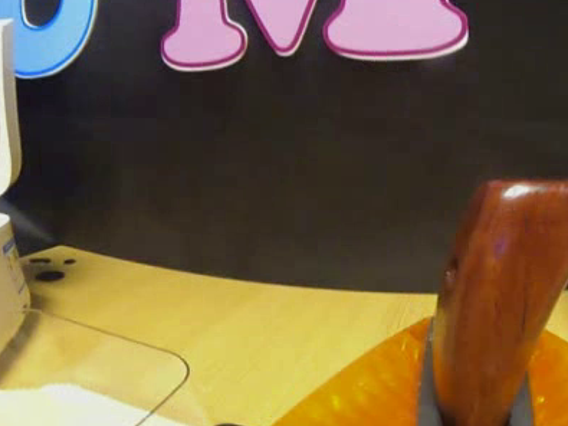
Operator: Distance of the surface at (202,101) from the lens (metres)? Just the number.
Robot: 0.555
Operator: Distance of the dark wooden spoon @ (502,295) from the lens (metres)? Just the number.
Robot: 0.076
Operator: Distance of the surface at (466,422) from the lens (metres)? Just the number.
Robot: 0.090
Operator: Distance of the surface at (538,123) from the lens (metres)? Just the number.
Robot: 0.440
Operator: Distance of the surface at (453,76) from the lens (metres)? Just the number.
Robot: 0.444
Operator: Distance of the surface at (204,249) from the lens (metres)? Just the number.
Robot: 0.686
